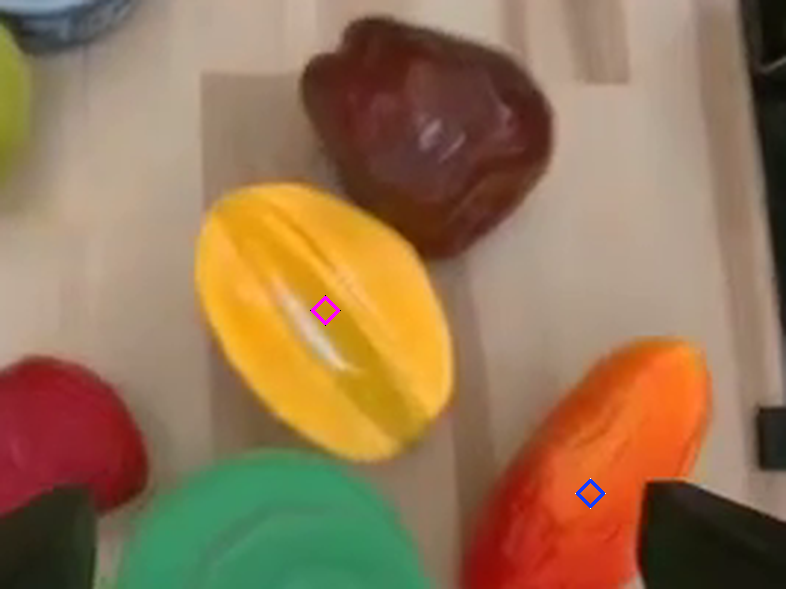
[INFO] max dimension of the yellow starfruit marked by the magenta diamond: 106 mm
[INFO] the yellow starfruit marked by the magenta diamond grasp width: 72 mm
